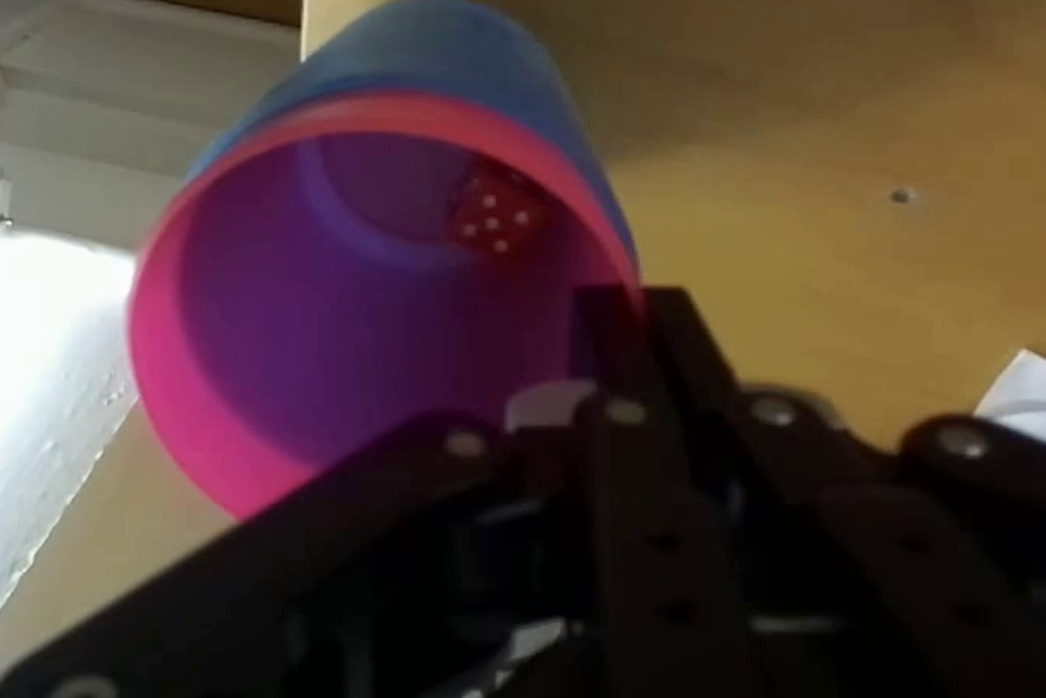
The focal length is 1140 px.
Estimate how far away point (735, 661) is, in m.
0.081
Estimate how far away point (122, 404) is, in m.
0.575
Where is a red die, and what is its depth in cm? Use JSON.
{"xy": [505, 204], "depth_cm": 24.0}
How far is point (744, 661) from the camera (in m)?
0.081
